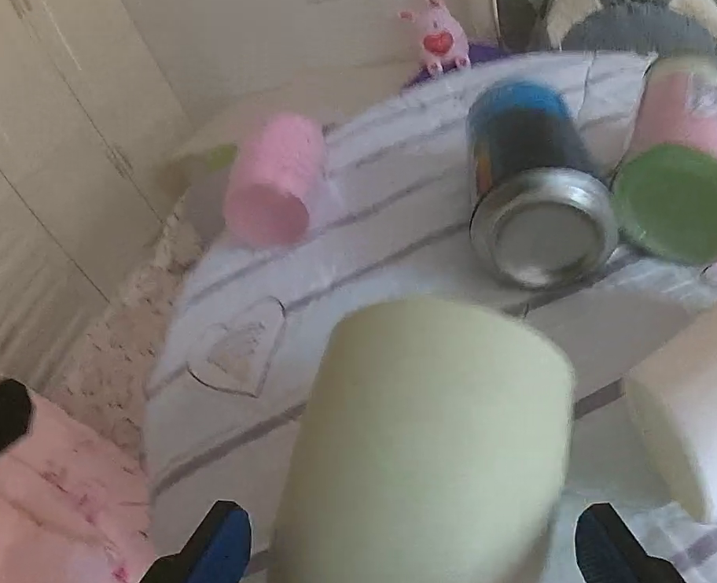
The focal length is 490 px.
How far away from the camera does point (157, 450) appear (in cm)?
23.4

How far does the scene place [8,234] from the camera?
1.401 meters

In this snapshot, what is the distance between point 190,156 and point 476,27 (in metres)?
1.014

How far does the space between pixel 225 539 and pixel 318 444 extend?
33 mm

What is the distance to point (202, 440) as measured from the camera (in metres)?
0.222

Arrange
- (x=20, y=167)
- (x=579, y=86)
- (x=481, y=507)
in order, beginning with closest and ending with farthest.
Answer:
(x=481, y=507), (x=579, y=86), (x=20, y=167)

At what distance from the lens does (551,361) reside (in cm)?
11.8

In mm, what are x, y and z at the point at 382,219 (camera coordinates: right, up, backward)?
(14, 44, -298)

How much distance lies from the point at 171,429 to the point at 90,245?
5.817 ft

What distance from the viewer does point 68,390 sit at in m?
1.179

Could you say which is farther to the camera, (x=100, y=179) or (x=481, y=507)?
(x=100, y=179)

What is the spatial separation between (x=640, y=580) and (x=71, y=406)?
136.3 cm

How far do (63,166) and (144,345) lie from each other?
95.8 cm

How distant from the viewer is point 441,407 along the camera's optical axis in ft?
0.347

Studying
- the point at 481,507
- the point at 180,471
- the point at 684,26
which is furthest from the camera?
the point at 684,26

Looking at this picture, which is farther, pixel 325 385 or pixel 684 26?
pixel 684 26

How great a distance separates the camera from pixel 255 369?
0.241 meters

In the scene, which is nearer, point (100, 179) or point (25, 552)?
point (25, 552)

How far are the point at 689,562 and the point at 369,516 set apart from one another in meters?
0.105

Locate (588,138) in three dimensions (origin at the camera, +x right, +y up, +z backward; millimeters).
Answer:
(151, 111, -294)

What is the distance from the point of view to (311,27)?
1.442 metres

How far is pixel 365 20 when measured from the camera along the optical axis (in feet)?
4.409

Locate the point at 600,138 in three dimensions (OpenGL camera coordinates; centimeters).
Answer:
(15.8, 11.0, -28.9)
